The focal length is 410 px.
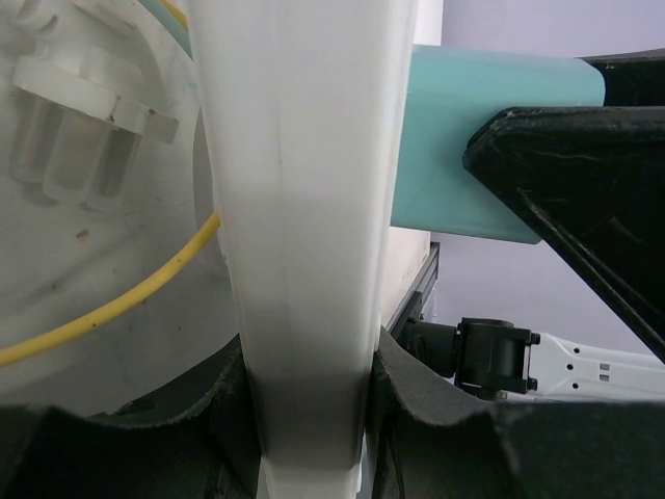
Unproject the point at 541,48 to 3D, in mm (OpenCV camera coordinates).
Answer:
(310, -313, 613)

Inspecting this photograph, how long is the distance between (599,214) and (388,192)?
4.9 cm

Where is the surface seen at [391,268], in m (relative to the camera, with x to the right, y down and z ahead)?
(0.059, 0.018, 0.458)

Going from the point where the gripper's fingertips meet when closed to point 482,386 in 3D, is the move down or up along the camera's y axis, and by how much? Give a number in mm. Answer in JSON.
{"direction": "down", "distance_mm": 118}

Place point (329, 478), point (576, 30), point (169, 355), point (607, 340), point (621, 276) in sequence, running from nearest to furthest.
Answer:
point (621, 276)
point (329, 478)
point (169, 355)
point (576, 30)
point (607, 340)

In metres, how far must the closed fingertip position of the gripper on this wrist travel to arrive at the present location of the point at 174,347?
0.054

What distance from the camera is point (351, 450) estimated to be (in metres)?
0.106

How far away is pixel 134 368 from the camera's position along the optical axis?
0.436 feet

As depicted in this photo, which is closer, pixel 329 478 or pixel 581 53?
pixel 329 478

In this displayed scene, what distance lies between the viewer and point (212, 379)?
86 mm

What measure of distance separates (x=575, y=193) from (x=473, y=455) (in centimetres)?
6.3

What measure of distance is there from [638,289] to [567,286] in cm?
70.3

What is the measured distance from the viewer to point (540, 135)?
2.99 inches

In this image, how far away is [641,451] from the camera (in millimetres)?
32

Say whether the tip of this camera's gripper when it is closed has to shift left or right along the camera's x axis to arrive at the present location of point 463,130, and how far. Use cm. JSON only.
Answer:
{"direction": "right", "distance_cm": 3.5}

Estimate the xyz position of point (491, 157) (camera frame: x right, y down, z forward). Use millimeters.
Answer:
(30, -19, 80)

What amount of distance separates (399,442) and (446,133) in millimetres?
63

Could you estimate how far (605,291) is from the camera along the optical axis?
90 mm

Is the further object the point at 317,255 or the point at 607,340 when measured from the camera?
the point at 607,340

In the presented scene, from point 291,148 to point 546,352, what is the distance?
0.435m

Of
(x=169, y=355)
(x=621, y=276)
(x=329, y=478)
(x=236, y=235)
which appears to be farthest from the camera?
(x=169, y=355)

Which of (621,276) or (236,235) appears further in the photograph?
(621,276)

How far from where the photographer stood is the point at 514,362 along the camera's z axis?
42.2 centimetres

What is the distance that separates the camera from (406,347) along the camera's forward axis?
47.6 cm

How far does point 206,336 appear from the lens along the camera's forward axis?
6.53 inches

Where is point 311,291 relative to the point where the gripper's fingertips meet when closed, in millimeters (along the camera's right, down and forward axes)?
(3, -17, -71)
